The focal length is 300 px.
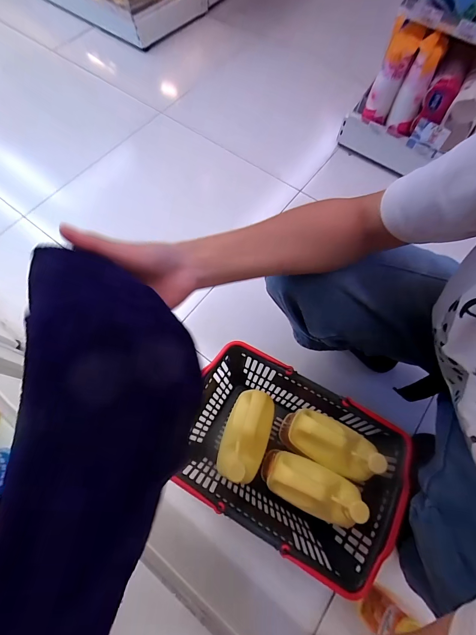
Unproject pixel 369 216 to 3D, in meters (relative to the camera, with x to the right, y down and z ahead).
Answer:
(0.147, -0.112, 0.331)

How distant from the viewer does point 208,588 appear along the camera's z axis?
0.541m

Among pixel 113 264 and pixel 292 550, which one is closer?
pixel 113 264

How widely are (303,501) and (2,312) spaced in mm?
848

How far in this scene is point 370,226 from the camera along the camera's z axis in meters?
0.330

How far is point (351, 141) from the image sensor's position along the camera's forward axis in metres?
0.967

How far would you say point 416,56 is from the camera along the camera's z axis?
2.475ft

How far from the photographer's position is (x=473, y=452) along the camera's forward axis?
28.3 cm

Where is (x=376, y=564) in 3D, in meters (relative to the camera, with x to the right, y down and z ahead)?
(0.197, 0.351, 0.422)

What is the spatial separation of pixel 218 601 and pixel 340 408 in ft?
1.372

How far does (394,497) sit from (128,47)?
1769 millimetres

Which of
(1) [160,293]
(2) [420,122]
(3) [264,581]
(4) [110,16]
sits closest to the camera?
(1) [160,293]

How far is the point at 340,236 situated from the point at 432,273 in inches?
7.40

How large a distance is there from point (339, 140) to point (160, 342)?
105.6 cm

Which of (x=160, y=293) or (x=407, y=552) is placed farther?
(x=407, y=552)

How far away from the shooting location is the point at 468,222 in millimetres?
255

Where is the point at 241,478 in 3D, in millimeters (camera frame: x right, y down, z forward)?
(5, 240, 444)

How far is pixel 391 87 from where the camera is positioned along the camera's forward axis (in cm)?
81.4

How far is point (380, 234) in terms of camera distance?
0.336m

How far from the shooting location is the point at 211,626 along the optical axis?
35.5cm

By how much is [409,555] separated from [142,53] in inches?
71.33

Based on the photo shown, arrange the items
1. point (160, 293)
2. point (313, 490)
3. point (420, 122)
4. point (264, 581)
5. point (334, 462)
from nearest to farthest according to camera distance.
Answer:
point (160, 293)
point (313, 490)
point (334, 462)
point (264, 581)
point (420, 122)

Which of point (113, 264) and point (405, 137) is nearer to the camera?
point (113, 264)
